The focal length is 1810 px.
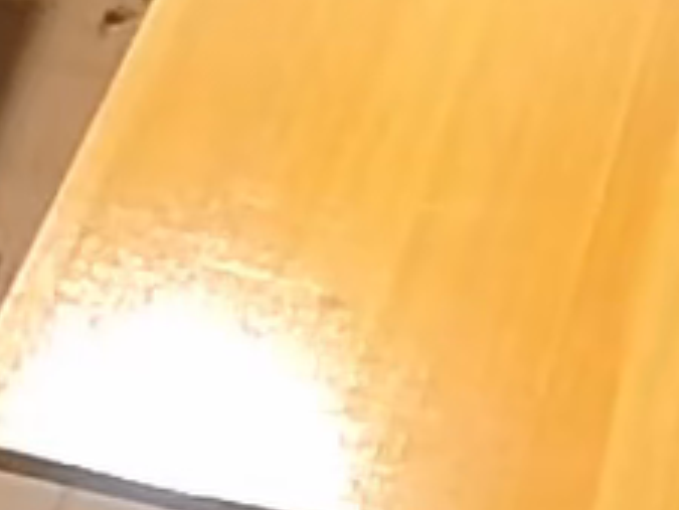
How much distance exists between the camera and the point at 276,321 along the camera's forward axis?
1.607 ft

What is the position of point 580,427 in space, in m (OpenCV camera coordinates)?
(0.062, 0.044, 0.460)

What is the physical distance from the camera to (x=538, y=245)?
0.496 m

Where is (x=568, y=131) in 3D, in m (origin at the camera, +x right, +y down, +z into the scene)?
(0.065, -0.035, 0.516)

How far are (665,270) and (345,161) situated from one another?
9.8cm

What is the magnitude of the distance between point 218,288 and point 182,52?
86mm

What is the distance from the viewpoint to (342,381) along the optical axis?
476 mm

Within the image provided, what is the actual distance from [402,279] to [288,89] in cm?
7.6

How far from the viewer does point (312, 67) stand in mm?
540

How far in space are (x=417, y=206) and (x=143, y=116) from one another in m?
0.088

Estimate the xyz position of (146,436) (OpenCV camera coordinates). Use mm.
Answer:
(-49, 46, 468)

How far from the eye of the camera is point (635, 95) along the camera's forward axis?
0.520 m

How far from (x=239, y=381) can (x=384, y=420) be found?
1.58 inches

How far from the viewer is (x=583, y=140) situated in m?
0.513

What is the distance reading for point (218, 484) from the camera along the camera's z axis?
457mm

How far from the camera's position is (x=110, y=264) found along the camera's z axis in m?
0.507

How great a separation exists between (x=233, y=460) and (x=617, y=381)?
0.330ft

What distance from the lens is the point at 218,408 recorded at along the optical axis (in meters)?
0.473
